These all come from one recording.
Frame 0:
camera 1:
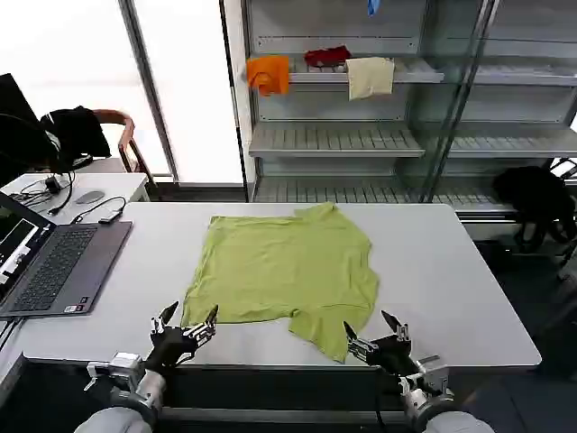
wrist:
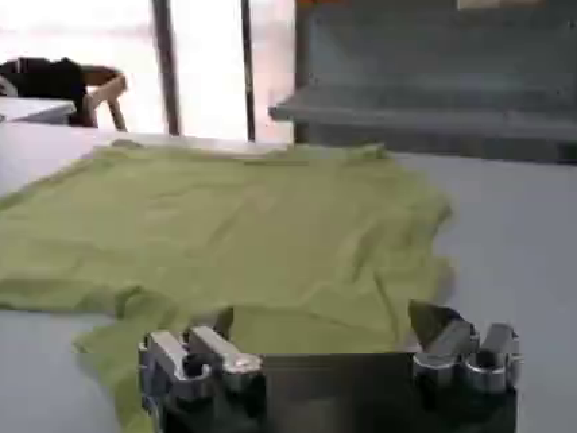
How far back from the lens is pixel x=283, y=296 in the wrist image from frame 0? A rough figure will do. Roughly 35cm
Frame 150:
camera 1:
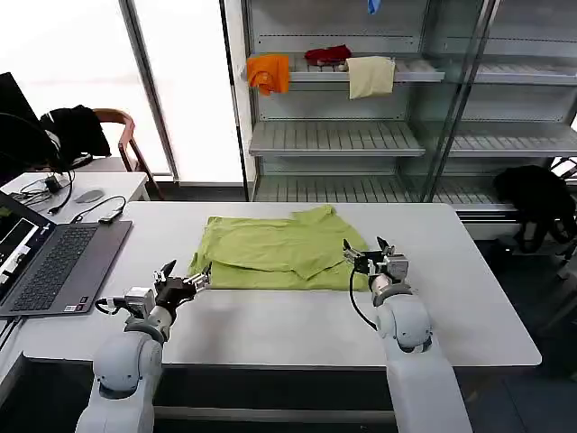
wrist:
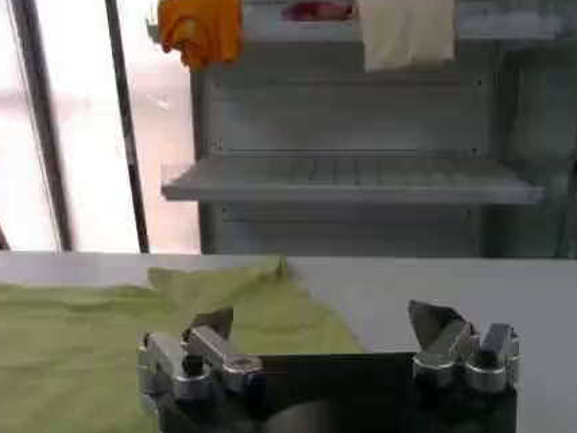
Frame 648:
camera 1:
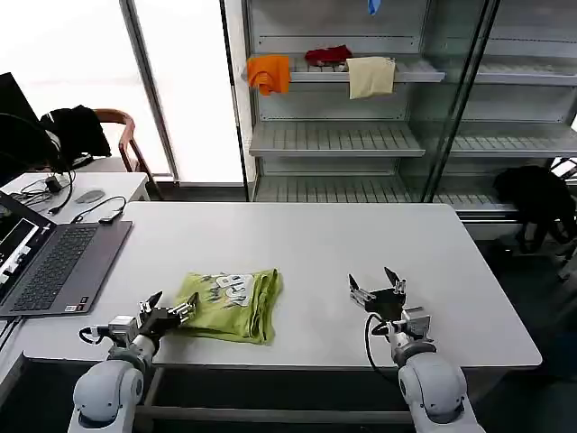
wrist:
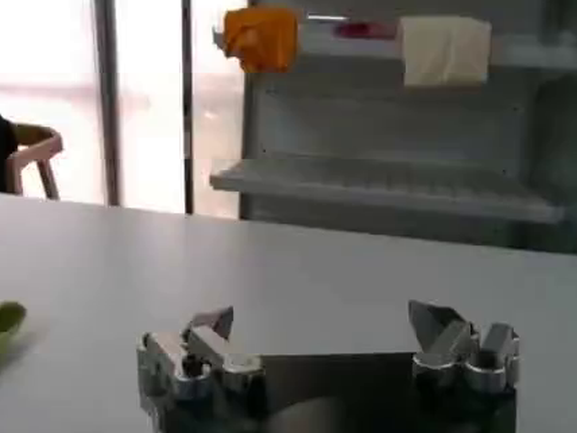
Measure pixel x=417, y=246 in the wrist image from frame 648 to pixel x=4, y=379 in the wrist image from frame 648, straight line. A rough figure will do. Roughly 45cm
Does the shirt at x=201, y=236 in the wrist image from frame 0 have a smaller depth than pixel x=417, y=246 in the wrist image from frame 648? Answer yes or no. Yes
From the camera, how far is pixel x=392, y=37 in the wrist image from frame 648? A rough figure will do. Roughly 114cm
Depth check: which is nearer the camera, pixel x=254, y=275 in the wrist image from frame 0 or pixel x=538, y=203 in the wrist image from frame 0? Pixel x=254, y=275 in the wrist image from frame 0
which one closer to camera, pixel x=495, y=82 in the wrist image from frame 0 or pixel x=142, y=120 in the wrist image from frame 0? Pixel x=495, y=82 in the wrist image from frame 0
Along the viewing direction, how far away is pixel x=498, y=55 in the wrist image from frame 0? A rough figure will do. Roughly 138cm
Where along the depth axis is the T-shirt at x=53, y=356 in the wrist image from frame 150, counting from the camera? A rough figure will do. Roughly 37cm
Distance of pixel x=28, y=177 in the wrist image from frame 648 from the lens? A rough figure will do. Roughly 211cm
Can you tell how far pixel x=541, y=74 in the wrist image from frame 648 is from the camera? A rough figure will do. Roughly 128cm
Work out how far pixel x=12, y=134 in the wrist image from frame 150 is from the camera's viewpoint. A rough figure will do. Roughly 182cm
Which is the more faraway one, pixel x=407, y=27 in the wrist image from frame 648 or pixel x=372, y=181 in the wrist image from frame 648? Pixel x=372, y=181 in the wrist image from frame 648
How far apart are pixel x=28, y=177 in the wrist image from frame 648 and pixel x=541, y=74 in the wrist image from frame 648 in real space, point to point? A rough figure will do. Roughly 213cm
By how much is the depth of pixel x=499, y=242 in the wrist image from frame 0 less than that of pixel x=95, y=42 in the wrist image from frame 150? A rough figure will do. 121cm
